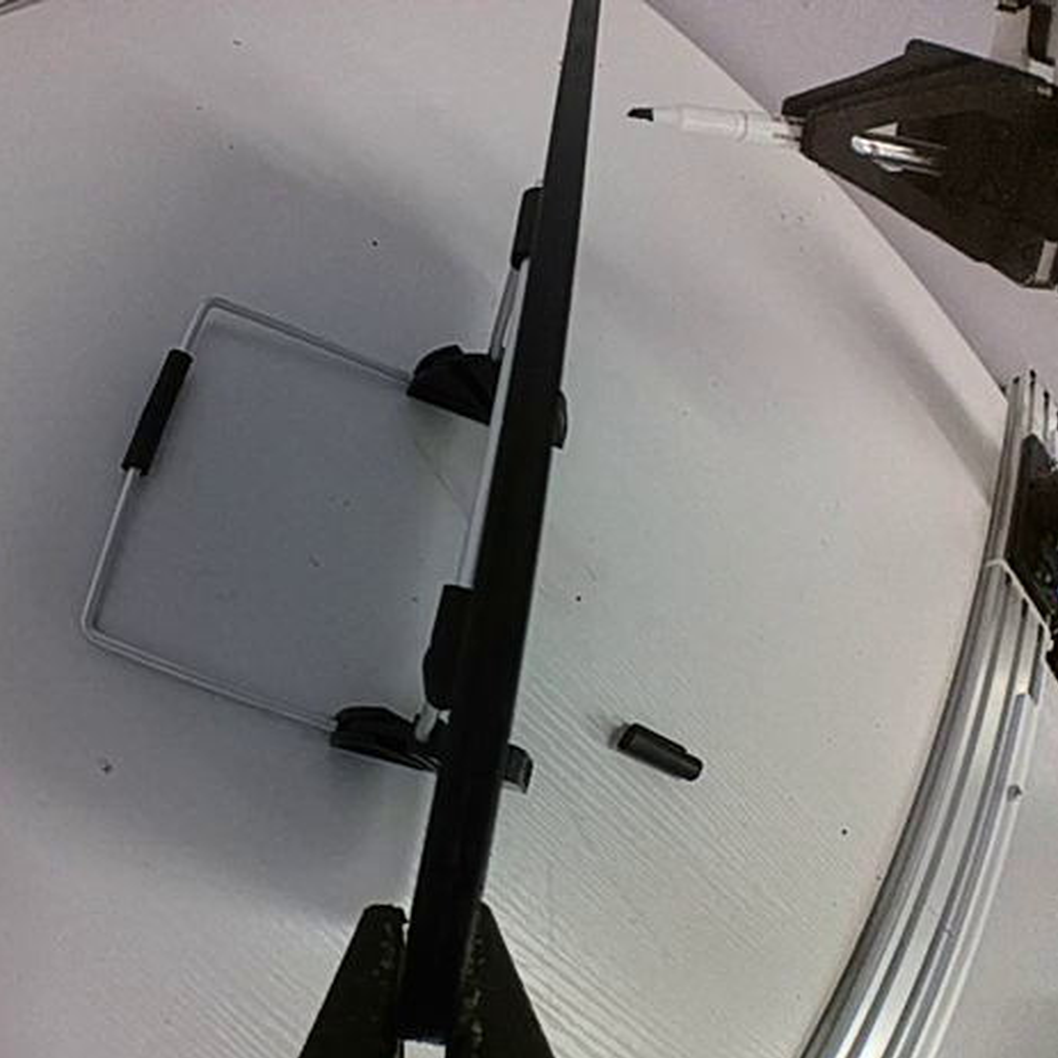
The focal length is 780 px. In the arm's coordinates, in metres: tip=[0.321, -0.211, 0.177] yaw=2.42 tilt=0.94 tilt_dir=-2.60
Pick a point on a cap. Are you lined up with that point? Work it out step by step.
Cap: at (659, 750)
Where the gripper would land if it went straight down: (240, 888)
Gap right in the image ~ 0.174 m
Gap up in the image ~ 0.058 m
Image right, in the arm's axes = (cos(yaw), sin(yaw)) = (cos(2.42), sin(2.42)) = (-0.751, 0.661)
Image up, in the arm's axes = (-sin(yaw), cos(yaw)) = (-0.661, -0.751)
Move = gap right * image right + gap up * image up = 0.174 * (-0.751, 0.661) + 0.058 * (-0.661, -0.751) = (-0.169, 0.071) m
New position = tip + move = (0.321, -0.211) + (-0.169, 0.071) = (0.152, -0.140) m
Length of the move = sqrt((-0.169)**2 + 0.071**2) = 0.183 m
Lined up (within 0.02 m)? 0.183 >= 0.02, so no
